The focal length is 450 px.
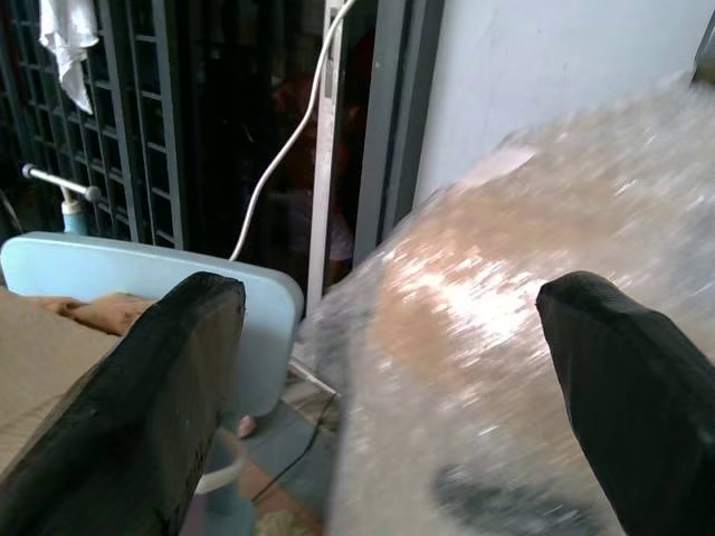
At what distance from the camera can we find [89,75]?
125.9 centimetres

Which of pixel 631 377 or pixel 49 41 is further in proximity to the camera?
pixel 49 41

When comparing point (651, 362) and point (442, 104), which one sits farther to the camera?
point (442, 104)

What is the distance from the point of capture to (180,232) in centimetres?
125.1

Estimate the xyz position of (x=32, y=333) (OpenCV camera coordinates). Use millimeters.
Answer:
(-231, 53, 324)

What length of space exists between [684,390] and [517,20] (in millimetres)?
670

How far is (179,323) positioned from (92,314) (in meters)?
0.364

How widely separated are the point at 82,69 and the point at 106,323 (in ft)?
3.911

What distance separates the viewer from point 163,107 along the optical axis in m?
1.130

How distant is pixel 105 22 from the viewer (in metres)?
1.119

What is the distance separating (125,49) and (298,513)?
1167 mm

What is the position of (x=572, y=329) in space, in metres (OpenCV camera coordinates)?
(0.043, 0.014, 0.089)

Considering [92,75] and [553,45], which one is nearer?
[553,45]

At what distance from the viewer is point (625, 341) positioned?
71 millimetres

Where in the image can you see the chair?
(145, 280)

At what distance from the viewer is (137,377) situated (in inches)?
2.40

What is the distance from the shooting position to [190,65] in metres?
1.123

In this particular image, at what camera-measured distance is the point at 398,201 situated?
776mm
